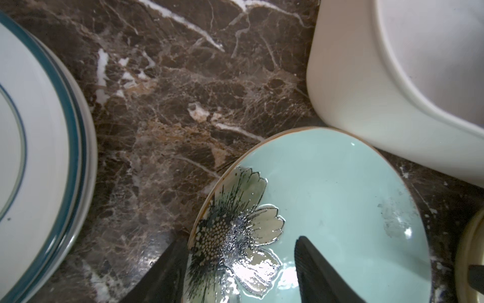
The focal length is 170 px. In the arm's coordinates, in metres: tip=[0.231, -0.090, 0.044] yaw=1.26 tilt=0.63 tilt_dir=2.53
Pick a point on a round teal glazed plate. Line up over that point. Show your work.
Round teal glazed plate: at (327, 199)
Where the gripper would land: (230, 233)
Error right in the picture: about 0.081 m
Error up in the picture: about 0.019 m
Picture right, in the arm's axes = (cos(yaw), sin(yaw)) = (cos(1.26), sin(1.26)) = (0.306, 0.952)
Picture up, in the arm's axes = (-sin(yaw), cos(yaw)) = (-0.952, 0.306)
Move = error right * picture right + error up * picture up = 0.081 * (0.306, 0.952) + 0.019 * (-0.952, 0.306) = (0.007, 0.083) m
New position = tip + move = (0.231, -0.090) + (0.007, 0.083) = (0.238, -0.007) m
Distance to move = sqrt(0.007^2 + 0.083^2) = 0.083 m
Already lined up (within 0.02 m)? 0.083 >= 0.02, so no
